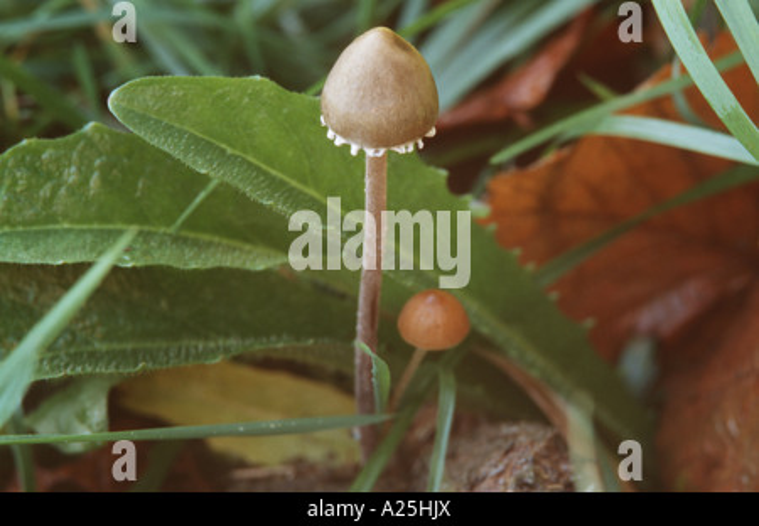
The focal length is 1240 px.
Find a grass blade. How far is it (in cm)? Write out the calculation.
Pixel: (606, 110)
Edge pixels: (491, 157), (741, 56)
Apparent span = sqrt((741 - 491)^2 + (157 - 56)^2) = 270 px
Actual span ≈ 6.2 cm
Distance from the camera = focal length * actual span / apparent span = 1240 * 6.2 / 270 = 28.5 cm
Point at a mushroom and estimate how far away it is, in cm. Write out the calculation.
Pixel: (378, 125)
Edge pixels: (365, 456), (382, 27)
Apparent span = sqrt((382 - 365)^2 + (456 - 27)^2) = 429 px
Actual span ≈ 7.8 cm
Distance from the camera = focal length * actual span / apparent span = 1240 * 7.8 / 429 = 22.5 cm
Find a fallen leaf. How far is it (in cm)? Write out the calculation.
Pixel: (245, 407)
Edge pixels: (122, 383), (349, 432)
Apparent span = sqrt((349 - 122)^2 + (432 - 383)^2) = 232 px
Actual span ≈ 6.0 cm
Distance from the camera = focal length * actual span / apparent span = 1240 * 6.0 / 232 = 32.1 cm
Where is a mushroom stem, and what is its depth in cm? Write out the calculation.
Pixel: (371, 295)
Edge pixels: (365, 457), (378, 157)
Apparent span = sqrt((378 - 365)^2 + (457 - 157)^2) = 300 px
Actual span ≈ 6.3 cm
Distance from the camera = focal length * actual span / apparent span = 1240 * 6.3 / 300 = 26.0 cm
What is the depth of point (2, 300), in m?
0.282
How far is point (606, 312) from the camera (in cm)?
35.8
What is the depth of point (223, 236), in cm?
28.2
